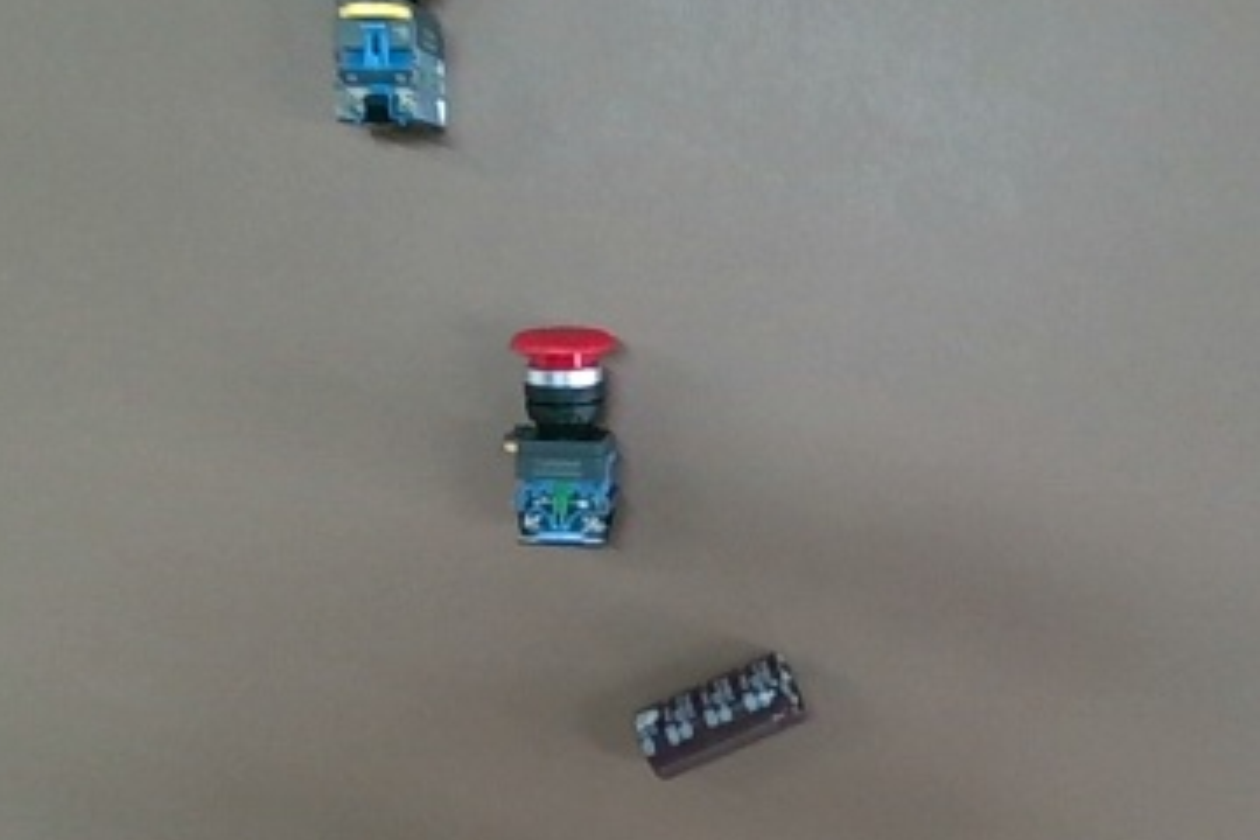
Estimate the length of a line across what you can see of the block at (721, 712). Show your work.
Real size ≈ 6.7 cm
Edges: (639, 748), (797, 681)
Apparent size = √((797 - 639)² + (748 - 681)²) = 172 px
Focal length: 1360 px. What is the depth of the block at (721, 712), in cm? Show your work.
Depth = focal length × real size / apparent size = 1360 × 6.7 / 172 = 53.0 cm
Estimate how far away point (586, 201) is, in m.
0.501
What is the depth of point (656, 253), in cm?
50.5
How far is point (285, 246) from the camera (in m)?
0.512
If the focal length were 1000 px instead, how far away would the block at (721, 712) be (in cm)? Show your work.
Depth = focal length × real size / apparent size = 1000 × 6.7 / 172 = 39.0 cm
